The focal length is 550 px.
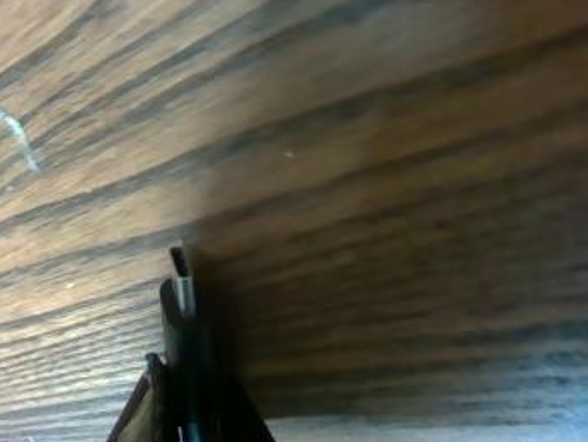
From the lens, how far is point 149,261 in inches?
3.46

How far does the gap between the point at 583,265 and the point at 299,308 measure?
0.036 m

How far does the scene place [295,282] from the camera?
0.080m

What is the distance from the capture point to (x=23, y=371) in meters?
0.118

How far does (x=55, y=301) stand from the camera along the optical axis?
0.102m

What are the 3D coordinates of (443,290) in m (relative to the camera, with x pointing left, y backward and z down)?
(-0.018, -0.073, 0.009)

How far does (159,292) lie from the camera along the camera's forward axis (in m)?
0.091

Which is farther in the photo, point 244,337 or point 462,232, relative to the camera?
point 244,337

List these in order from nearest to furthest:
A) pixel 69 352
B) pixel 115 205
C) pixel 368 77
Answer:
pixel 368 77 < pixel 115 205 < pixel 69 352

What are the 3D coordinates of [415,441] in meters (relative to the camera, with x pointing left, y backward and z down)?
(-0.018, -0.087, 0.033)

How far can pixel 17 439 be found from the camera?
0.135 meters

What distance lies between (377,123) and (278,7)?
1.7 cm

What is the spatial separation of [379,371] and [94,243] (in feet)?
0.162

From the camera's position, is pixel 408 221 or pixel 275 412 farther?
pixel 275 412

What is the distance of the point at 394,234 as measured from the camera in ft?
0.234

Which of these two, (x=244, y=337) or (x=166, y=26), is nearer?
(x=166, y=26)

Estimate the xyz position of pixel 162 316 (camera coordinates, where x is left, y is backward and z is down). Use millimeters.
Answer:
(21, -88, 15)

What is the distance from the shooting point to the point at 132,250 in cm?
8.8

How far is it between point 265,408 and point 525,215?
0.177 ft

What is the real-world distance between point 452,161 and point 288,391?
0.047 m

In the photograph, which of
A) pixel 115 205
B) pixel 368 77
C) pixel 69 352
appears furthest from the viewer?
pixel 69 352

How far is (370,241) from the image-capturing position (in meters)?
0.073

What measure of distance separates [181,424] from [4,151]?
0.053 m
